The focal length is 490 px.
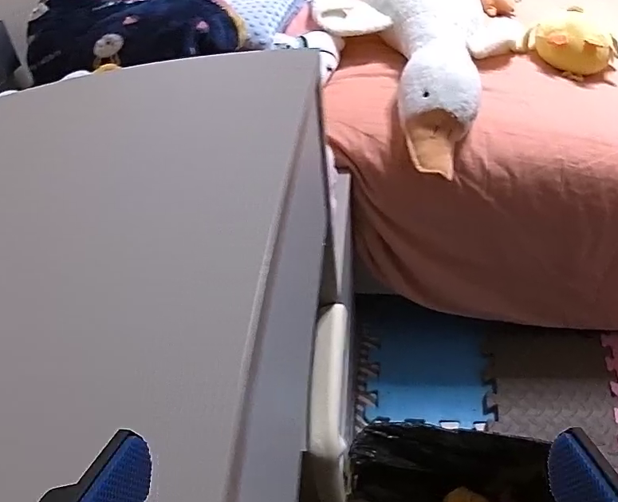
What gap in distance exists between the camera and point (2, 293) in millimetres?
220

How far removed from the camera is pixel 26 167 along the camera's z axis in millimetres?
303

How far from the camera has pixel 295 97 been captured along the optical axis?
1.035 ft

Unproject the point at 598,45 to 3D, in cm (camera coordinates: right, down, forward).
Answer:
(60.0, -46.3, 85.7)

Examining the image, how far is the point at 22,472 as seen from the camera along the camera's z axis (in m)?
0.15

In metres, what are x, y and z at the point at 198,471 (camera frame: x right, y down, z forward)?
(-0.038, 0.073, 0.151)

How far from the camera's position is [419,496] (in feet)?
2.41

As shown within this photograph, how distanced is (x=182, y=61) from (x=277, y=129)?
0.16 metres

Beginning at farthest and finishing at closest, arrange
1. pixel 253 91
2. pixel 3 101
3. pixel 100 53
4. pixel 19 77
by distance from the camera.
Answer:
pixel 19 77 > pixel 100 53 > pixel 3 101 > pixel 253 91

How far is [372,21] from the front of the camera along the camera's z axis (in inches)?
36.62

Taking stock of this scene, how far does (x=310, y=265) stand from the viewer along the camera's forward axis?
14.63 inches

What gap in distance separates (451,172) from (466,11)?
48.1 centimetres

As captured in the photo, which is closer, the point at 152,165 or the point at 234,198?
the point at 234,198

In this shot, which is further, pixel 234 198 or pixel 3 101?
pixel 3 101

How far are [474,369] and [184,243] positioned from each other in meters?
0.88

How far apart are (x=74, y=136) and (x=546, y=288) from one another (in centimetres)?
85.3

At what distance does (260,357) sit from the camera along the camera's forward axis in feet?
0.64

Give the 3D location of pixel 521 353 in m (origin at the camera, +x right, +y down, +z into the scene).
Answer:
(0.454, 0.215, 0.970)

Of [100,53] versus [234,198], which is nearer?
[234,198]

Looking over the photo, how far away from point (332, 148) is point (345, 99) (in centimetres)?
12.0

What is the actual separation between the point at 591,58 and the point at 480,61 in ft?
0.81

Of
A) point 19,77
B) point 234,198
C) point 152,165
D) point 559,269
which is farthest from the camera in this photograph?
point 559,269

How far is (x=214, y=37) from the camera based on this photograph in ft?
1.84
